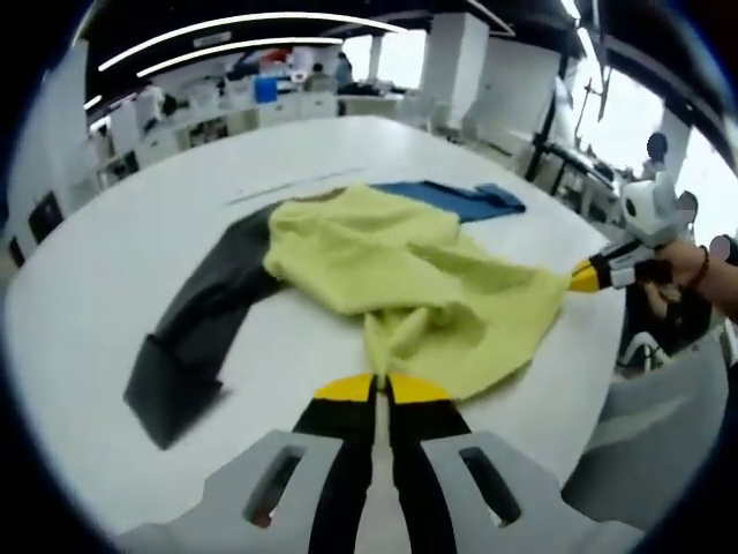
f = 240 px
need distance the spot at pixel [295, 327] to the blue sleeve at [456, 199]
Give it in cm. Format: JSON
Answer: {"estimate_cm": 35.6}
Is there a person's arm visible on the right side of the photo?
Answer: Yes, an arm is reaching in from the right.
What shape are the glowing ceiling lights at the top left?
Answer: They are long, thin strips that look curved through the lens.
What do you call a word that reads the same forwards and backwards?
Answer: It is called a palindrome.
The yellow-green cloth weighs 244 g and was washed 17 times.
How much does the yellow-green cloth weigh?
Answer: The yellow-green cloth weighs 244 g.
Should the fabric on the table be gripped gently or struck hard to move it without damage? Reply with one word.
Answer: Gently
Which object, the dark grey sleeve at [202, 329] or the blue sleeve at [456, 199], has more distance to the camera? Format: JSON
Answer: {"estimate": "blue sleeve"}
